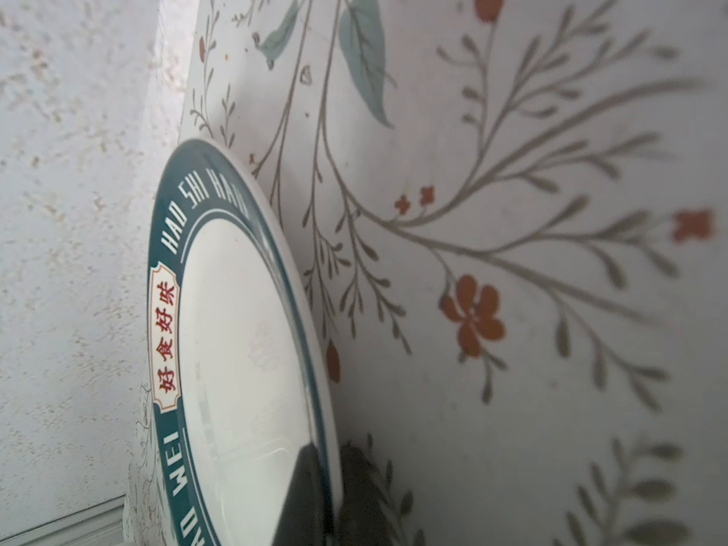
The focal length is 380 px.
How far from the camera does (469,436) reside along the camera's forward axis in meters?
0.07

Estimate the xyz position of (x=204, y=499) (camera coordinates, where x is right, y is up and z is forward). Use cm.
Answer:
(-7.6, -10.0, 18.0)

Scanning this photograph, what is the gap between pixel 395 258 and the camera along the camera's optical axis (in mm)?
84

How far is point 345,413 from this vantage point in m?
0.10

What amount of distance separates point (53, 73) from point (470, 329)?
260 millimetres

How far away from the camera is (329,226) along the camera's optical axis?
0.10 metres

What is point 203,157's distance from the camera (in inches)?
4.95

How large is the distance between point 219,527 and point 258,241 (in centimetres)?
13.1

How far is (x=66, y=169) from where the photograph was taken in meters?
0.23

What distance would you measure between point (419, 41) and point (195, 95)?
5.80 inches

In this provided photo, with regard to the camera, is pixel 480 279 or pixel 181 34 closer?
pixel 480 279

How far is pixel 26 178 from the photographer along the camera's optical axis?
227mm

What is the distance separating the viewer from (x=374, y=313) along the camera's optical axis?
91 mm

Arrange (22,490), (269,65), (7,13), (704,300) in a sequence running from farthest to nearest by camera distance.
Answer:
(22,490), (7,13), (269,65), (704,300)

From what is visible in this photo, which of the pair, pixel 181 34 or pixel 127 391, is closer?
pixel 181 34

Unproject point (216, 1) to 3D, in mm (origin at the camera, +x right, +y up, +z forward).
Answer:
(-63, 108, 151)

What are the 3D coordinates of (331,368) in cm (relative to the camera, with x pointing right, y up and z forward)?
(-1.0, -2.4, 10.6)

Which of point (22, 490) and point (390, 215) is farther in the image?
point (22, 490)

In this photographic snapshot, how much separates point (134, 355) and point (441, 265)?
0.42m

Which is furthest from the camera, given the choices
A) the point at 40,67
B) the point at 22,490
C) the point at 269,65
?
the point at 22,490

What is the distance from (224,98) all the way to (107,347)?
1.065 feet

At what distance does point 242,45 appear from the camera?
0.443ft

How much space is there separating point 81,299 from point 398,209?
343 mm
